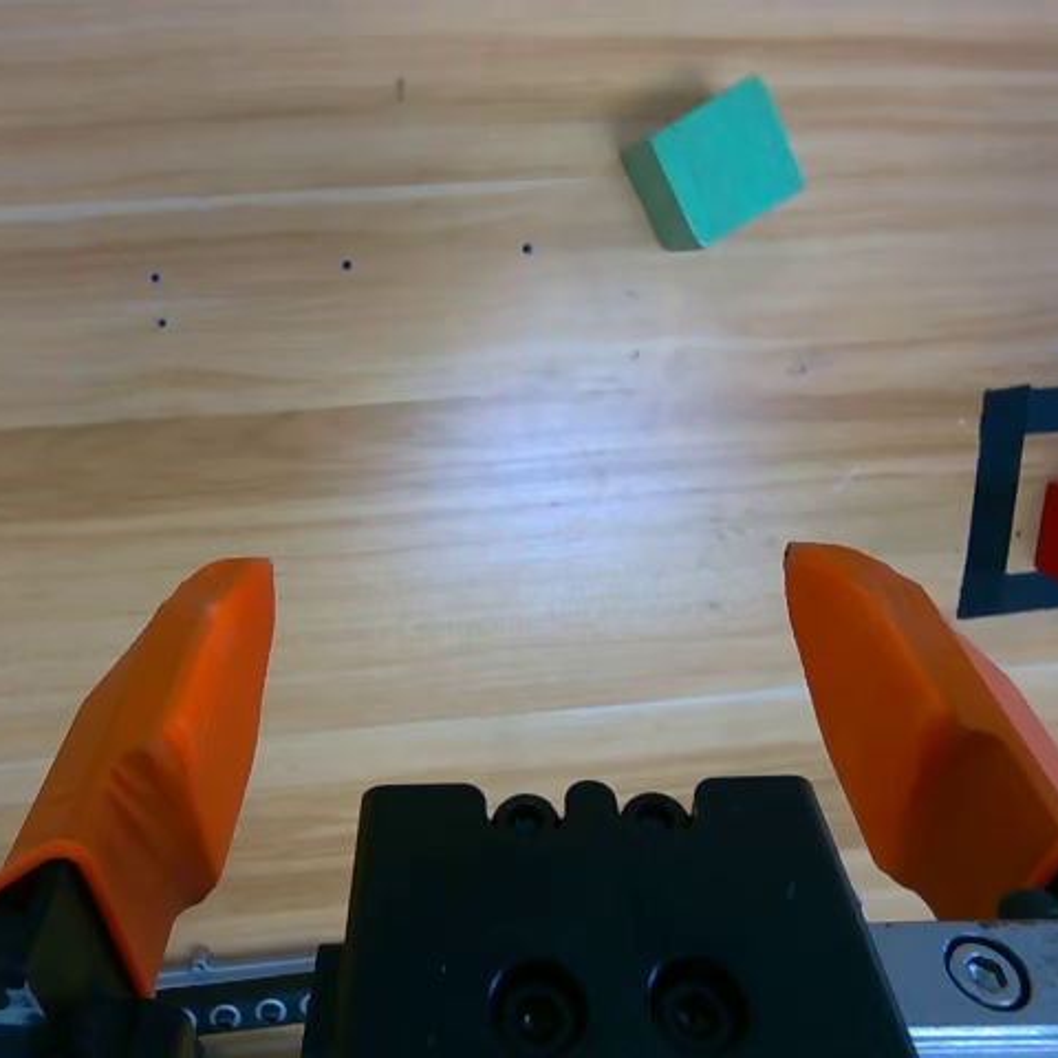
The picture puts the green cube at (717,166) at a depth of 28cm.
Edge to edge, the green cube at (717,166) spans 5cm.
